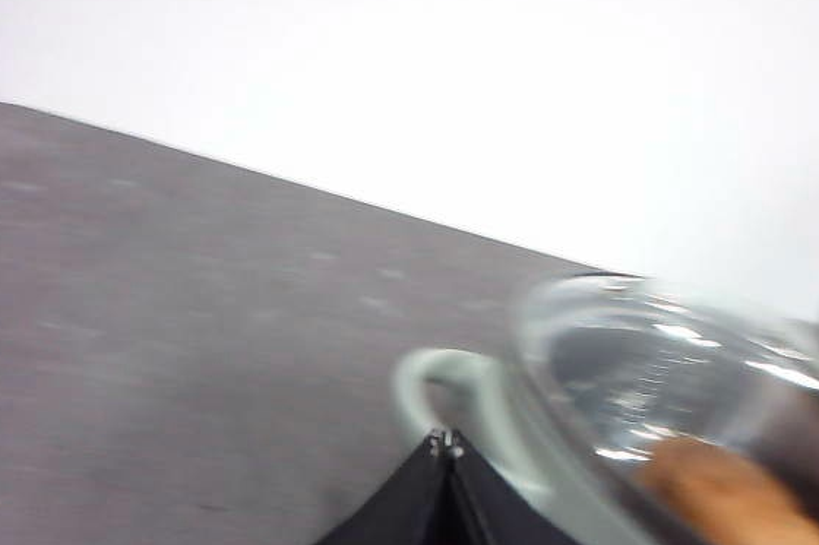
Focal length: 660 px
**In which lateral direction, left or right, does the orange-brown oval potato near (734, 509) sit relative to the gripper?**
Right, that's it.

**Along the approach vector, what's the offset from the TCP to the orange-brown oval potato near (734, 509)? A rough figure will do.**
Something like 5 in.

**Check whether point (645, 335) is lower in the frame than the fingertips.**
No.

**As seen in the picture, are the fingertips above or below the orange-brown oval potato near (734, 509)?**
In the picture, the fingertips are above the orange-brown oval potato near (734, 509).

